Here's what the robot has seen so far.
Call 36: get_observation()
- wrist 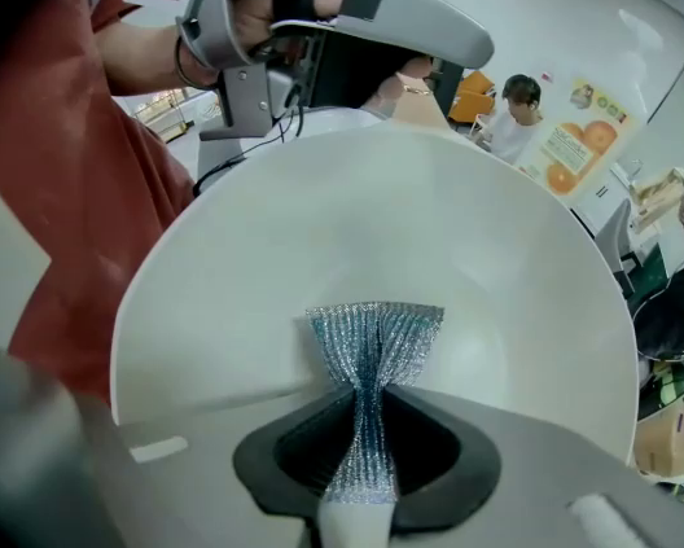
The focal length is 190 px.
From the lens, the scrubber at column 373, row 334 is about ten centimetres away.
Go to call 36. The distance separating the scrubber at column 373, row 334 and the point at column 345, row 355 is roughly two centimetres.
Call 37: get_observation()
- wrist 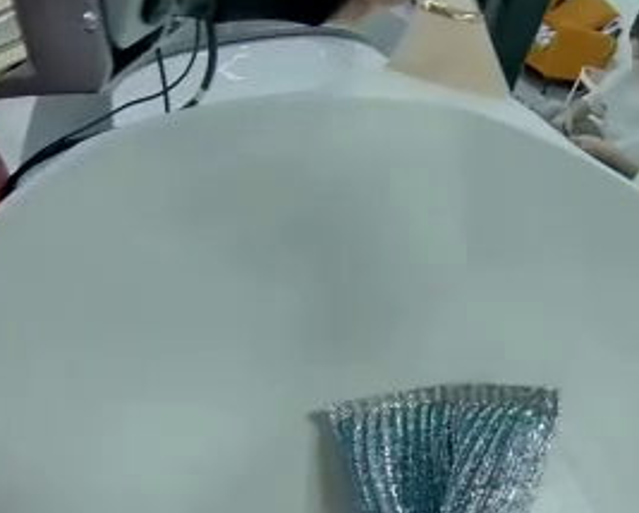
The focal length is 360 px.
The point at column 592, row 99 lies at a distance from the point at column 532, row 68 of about one hundred forty-two centimetres.
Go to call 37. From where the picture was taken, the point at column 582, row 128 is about one hundred twenty-four centimetres away.
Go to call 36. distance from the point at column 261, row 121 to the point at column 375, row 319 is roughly fifteen centimetres
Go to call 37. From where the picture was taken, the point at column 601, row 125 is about one hundred fifteen centimetres away.
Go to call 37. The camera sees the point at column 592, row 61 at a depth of two hundred fifteen centimetres.
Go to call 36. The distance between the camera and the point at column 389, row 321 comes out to ten centimetres.
